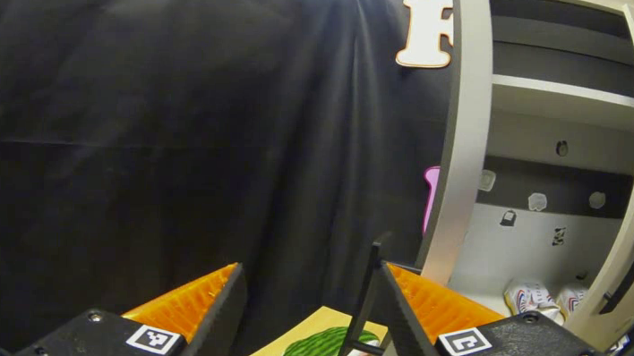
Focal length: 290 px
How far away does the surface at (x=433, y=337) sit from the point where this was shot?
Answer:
7.4 cm, roughly.
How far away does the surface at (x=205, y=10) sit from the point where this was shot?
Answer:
44.8 cm, roughly.
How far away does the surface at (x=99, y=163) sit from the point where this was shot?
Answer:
36.1 cm, roughly.
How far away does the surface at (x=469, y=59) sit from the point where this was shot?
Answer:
11.0 cm, roughly.
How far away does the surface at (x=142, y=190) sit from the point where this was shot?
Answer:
43.9 cm, roughly.
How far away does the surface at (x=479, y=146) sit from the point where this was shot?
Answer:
11.4 cm, roughly.
